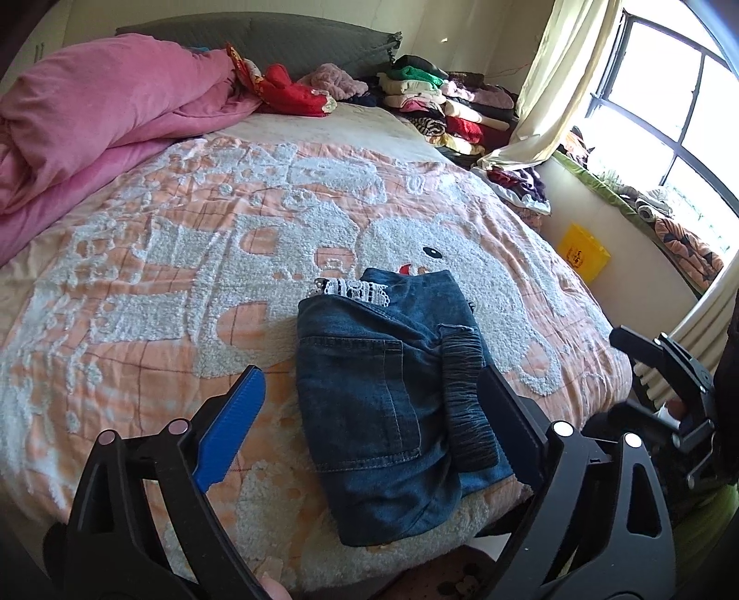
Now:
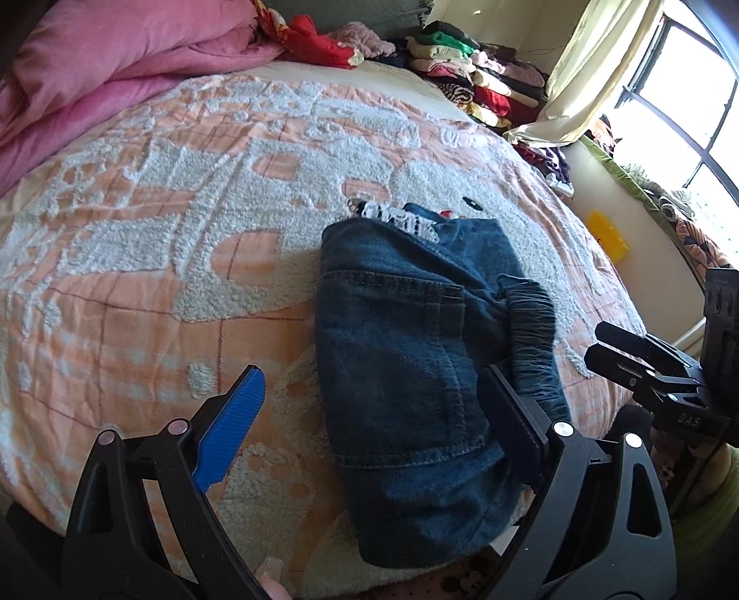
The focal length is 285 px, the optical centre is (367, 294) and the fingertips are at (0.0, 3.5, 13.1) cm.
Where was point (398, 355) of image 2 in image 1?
[352, 395]
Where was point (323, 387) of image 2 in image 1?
[304, 420]
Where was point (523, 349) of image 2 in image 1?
[453, 384]
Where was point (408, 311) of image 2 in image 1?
[361, 363]
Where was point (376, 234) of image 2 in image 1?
[336, 307]
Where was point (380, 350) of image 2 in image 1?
[340, 392]
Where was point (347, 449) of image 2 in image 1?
[321, 460]
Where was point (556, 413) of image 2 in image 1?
[480, 431]
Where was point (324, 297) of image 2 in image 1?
[300, 357]
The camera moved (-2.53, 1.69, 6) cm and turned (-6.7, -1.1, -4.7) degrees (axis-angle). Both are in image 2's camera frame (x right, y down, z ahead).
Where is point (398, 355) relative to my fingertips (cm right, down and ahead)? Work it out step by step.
Match in image 1: (352, 395)
Lens distortion: small
With the camera's turn undone = (352, 395) rotated by (6.7, 1.1, 4.7) degrees = (351, 357)
Parallax in x = 351 - 398 = -47 px
Pixels from centre = 351 - 367 = -16 px
Depth = (focal length × move right - pixels from centre × move ahead) / parallax = (285 × (-2.53) - (-16) × 6) / (-47) = (-721.05 - (-96)) / (-47) = -625.05 / (-47) = 13.3 cm
Right of the camera = (x - centre x) × depth / focal length = (398 - 367) × 13.3 / 285 = 1.4 cm
Down from the camera = (y - centre y) × depth / focal length = (355 - 294) × 13.3 / 285 = 2.8 cm
From the fingertips = (right, down, depth) - fingertips = (1.4, 2.8, 13.3) - (0.0, 3.5, 13.1) = (1.4, -0.7, 0.2) cm
Would closing now pinch that exact spot? yes
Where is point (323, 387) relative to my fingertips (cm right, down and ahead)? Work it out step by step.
Match in image 1: (304, 420)
Lens distortion: too large to triangulate
Depth ≈ 12.9 cm
Right of the camera ≈ -2.1 cm
Down from the camera ≈ 4.4 cm
From the fingertips = (right, down, depth) - fingertips = (-2.1, 4.4, 12.9) - (0.0, 3.5, 13.1) = (-2.1, 0.9, -0.2) cm
Would closing now pinch that exact spot? maybe
